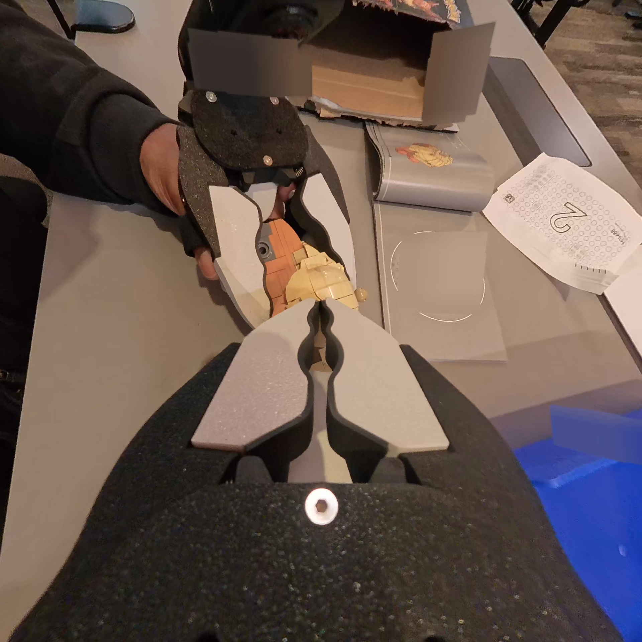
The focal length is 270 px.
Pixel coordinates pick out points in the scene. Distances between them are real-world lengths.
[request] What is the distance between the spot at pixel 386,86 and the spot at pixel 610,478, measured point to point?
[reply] 533 millimeters.
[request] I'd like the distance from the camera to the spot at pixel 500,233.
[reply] 329 millimeters.
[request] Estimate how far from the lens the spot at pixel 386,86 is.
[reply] 392 millimeters.
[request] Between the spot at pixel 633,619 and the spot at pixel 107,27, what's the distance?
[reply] 800 millimeters.
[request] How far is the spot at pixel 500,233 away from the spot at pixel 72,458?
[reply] 466 millimeters.
